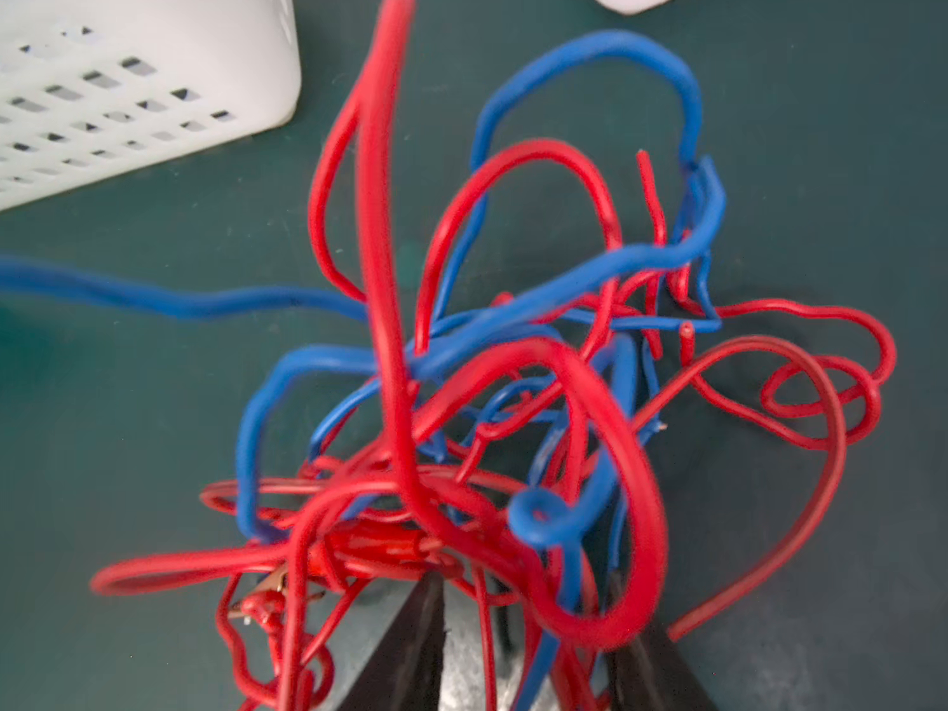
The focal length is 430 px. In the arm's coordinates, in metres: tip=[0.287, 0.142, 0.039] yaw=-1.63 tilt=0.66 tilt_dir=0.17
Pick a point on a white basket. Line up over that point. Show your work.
White basket: at (60, 84)
Going straight down, the gripper lands at: (536, 558)
Offset right in the image ~ -0.115 m
Offset up in the image ~ 0.116 m
Image right, in the arm's axes = (cos(yaw), sin(yaw)) = (cos(-1.63), sin(-1.63)) = (-0.059, -0.998)
Image up, in the arm's axes = (-sin(yaw), cos(yaw)) = (0.998, -0.059)
Move = offset right * image right + offset up * image up = -0.115 * (-0.059, -0.998) + 0.116 * (0.998, -0.059) = (0.123, 0.108) m
New position = tip + move = (0.287, 0.142) + (0.123, 0.108) = (0.410, 0.250) m
Distance to move = sqrt(0.123**2 + 0.108**2) = 0.164 m
Lined up to begin with (within 0.02 m)? 0.164 >= 0.02, so no
